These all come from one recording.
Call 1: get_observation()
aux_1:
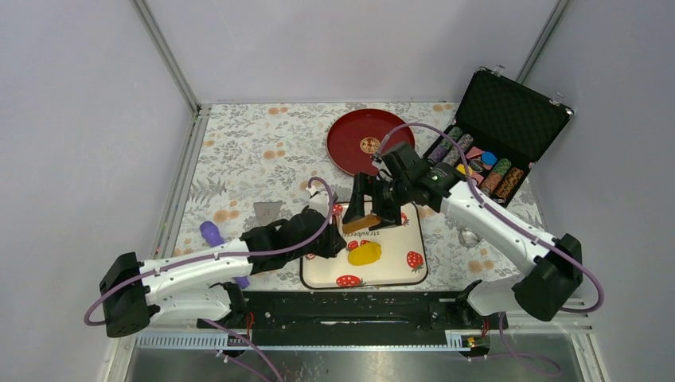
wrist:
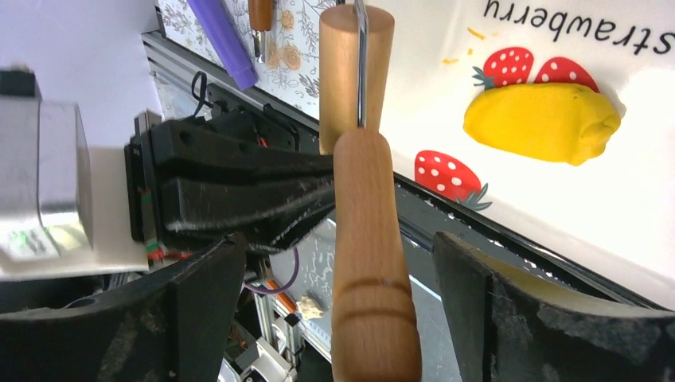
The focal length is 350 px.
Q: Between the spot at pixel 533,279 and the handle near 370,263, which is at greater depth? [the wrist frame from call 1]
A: The handle near 370,263
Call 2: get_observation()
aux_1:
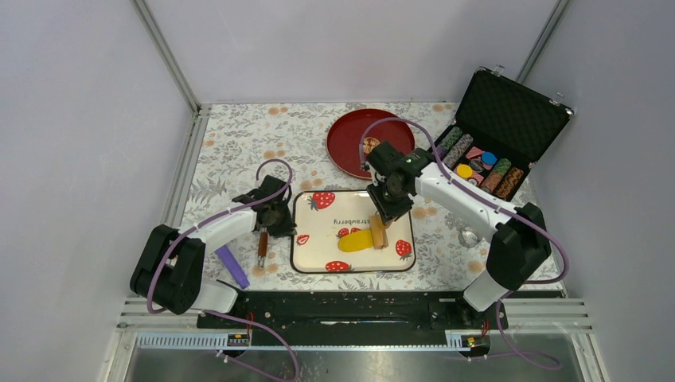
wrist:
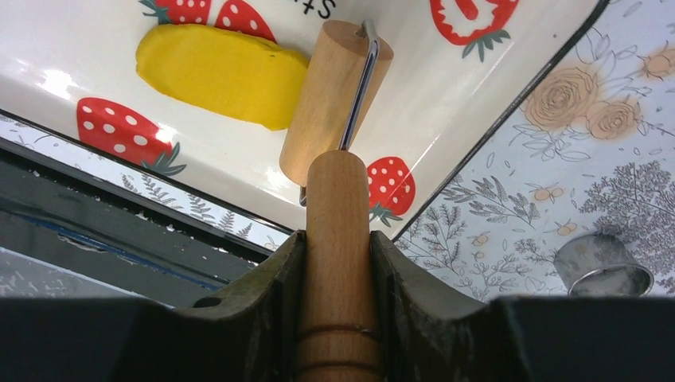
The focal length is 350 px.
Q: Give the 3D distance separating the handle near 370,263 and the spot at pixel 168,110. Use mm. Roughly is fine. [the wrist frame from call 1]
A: 718 mm
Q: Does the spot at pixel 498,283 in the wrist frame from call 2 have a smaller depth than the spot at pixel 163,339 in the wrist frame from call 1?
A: Nope
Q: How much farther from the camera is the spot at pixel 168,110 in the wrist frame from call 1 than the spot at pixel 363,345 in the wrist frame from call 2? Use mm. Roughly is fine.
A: 599 mm
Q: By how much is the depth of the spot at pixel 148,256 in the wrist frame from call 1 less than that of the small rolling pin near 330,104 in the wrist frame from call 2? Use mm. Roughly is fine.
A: 32 mm
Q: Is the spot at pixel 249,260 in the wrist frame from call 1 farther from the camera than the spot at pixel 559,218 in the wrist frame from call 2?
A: Nope
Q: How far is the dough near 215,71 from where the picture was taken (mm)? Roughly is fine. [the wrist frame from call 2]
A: 219 mm
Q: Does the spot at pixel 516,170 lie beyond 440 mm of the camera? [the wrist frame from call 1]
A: Nope
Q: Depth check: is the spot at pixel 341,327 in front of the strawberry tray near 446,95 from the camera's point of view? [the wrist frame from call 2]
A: Yep
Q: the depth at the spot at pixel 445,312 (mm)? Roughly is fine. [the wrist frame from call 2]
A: 62 mm
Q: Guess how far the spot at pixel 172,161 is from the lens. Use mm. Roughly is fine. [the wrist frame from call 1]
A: 154 mm
